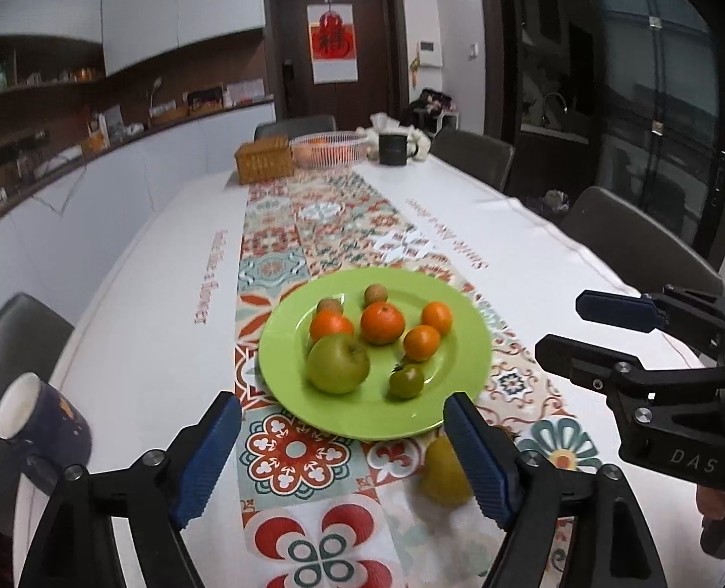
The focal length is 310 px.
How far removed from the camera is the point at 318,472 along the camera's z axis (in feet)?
0.650

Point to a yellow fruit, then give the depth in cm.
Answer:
(440, 471), 16.1 cm

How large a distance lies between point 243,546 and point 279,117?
2122 millimetres

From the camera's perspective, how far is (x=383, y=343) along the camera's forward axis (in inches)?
11.22

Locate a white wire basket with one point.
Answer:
(328,147)

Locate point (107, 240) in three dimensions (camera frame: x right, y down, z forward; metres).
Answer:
(-1.133, -0.266, 1.031)

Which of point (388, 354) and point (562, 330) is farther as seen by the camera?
point (562, 330)

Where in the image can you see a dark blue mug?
(43, 424)

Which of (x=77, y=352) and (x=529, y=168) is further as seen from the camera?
(x=529, y=168)

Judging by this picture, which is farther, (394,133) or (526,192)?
(526,192)

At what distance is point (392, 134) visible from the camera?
81.4 centimetres

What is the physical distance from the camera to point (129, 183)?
126.9cm

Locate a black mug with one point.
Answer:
(393, 149)

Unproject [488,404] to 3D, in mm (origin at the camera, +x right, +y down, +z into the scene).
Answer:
(110, 93, 240)

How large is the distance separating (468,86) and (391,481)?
2210 mm

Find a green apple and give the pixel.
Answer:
(337, 364)

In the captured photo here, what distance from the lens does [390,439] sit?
0.661ft

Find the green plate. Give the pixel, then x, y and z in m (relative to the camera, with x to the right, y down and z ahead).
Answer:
[468, 354], at (0.096, 0.054, 0.266)

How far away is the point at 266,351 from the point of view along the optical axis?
26.9cm

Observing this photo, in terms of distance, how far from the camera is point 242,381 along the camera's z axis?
26.7 centimetres

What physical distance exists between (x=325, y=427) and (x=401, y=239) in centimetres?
33.3

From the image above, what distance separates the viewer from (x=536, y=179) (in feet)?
6.349

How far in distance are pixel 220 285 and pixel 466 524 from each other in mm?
395
